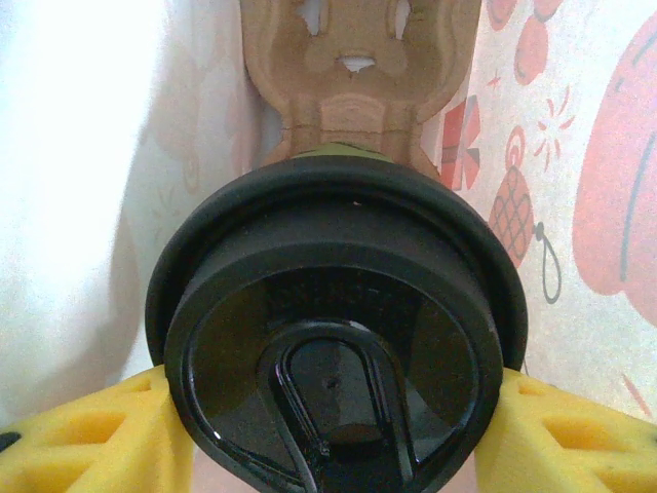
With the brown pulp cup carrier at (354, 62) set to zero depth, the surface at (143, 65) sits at -12.0 centimeters.
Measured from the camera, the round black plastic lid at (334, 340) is 7.8 centimeters away.
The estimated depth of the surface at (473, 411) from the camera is 8.2 centimeters.
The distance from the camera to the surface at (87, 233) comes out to 8.3 centimeters.
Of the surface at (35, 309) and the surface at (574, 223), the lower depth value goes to the surface at (35, 309).
